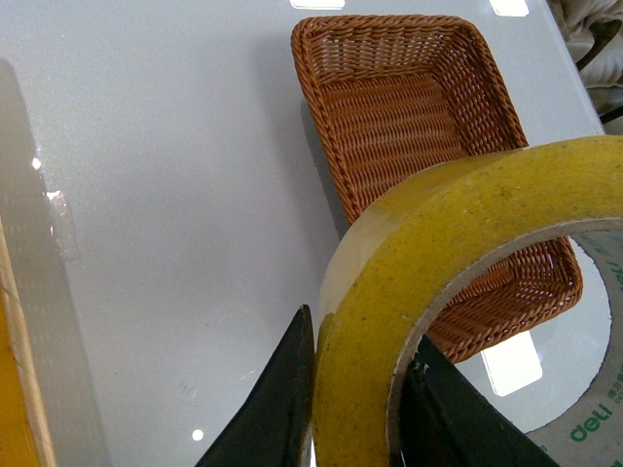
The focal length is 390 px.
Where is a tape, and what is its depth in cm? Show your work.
Location: (390, 271)
Edge pixels: (312, 404), (572, 139)
Size in the image = √((572 − 312)² + (404 − 139)²) = 371 px
Actual size ≈ 7.0 cm
Depth = focal length × actual size ÷ size in the image = 390 × 7.0 ÷ 371 = 7.4 cm
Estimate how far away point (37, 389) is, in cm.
23.0
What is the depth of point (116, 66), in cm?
36.4
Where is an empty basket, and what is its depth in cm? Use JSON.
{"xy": [390, 106], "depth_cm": 44.3}
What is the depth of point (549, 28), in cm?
62.0
